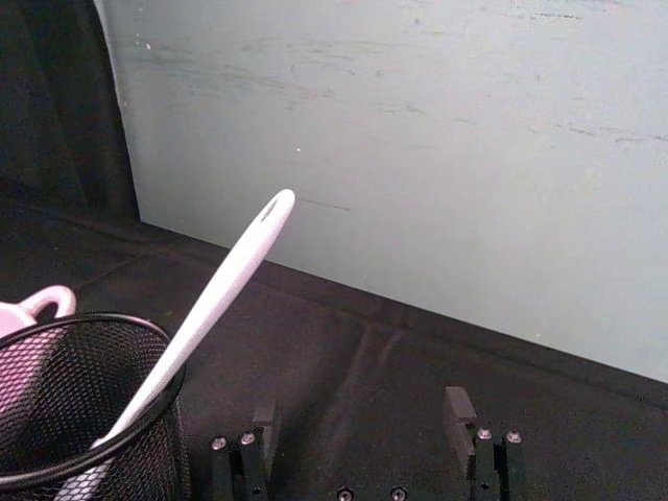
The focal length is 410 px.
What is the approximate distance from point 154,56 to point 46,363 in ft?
2.38

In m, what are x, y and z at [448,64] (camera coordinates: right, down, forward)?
(0.158, -0.257, 0.561)

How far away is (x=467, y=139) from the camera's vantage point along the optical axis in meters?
0.60

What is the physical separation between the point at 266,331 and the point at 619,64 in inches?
20.02

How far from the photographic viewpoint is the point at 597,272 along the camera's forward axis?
23.73 inches

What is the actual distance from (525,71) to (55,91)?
813 millimetres

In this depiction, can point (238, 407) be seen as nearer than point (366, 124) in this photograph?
Yes

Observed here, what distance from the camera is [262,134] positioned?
74.0 cm

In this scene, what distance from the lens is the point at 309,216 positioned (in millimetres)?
781

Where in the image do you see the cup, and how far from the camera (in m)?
(78, 408), 0.213 m

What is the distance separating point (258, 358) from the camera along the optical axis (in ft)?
1.11

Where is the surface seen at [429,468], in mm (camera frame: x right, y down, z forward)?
(63, 143, 268)

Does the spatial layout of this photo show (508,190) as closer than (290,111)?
Yes

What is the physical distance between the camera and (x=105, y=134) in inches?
33.13

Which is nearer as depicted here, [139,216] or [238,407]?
[238,407]

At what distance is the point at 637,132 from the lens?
1.655ft

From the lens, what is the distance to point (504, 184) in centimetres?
60.2

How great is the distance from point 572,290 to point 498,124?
283 mm
